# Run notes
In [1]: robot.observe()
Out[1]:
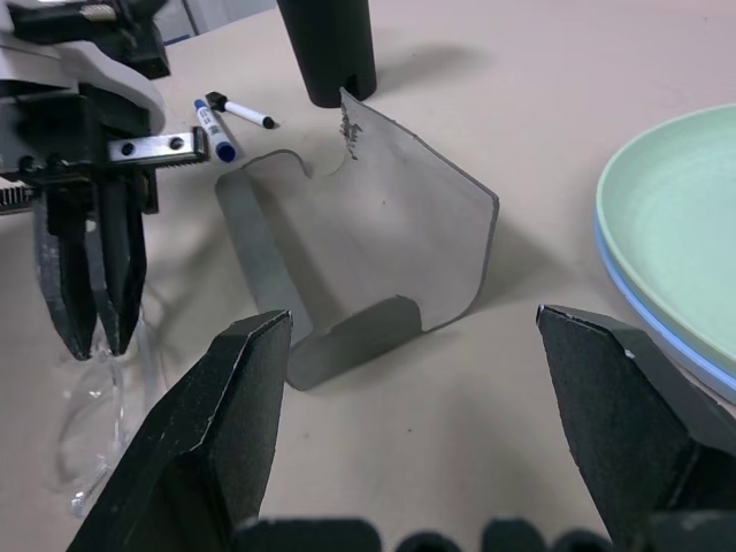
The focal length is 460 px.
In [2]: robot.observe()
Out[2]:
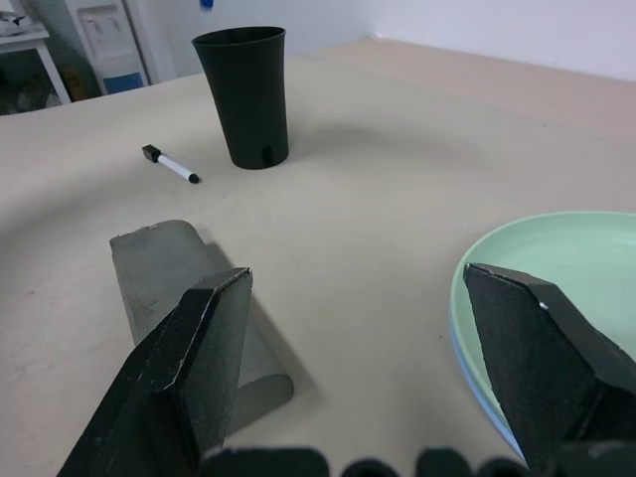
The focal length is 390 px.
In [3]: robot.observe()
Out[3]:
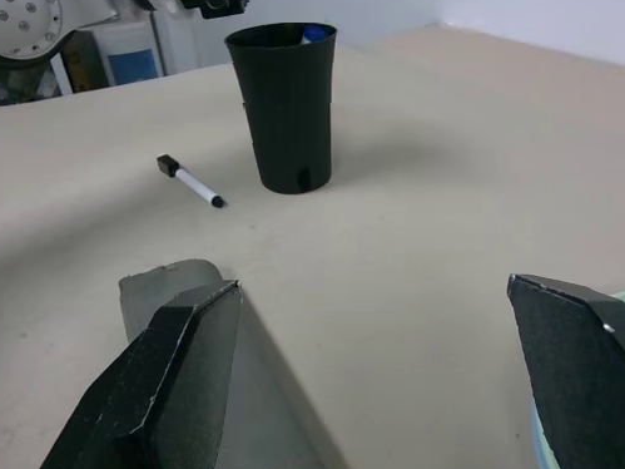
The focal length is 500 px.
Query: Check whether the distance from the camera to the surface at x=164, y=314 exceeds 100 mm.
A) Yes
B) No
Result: B
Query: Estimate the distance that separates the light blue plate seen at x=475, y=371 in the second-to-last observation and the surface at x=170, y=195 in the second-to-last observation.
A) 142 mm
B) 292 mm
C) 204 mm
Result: B
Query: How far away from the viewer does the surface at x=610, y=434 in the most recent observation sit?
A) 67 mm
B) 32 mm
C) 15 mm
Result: A
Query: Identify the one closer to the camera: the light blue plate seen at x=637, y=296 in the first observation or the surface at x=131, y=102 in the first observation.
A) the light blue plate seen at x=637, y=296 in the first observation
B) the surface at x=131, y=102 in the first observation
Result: A
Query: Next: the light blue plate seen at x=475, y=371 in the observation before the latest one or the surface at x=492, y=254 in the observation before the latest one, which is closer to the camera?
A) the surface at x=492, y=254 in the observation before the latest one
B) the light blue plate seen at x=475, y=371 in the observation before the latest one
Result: B
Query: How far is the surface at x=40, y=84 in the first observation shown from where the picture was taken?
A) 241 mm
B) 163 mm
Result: B
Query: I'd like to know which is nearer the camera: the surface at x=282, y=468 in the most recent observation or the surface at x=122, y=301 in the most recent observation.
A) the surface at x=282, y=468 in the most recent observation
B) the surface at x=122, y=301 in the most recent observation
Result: A
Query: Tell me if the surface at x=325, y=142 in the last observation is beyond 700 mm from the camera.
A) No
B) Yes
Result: A
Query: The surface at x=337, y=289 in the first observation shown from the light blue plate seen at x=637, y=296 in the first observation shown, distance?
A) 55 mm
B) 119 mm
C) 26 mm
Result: B
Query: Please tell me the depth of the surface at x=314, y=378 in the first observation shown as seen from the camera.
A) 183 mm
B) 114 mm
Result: A
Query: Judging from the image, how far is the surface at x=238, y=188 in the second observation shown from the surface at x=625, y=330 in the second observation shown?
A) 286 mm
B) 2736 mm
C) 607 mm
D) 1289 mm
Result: A
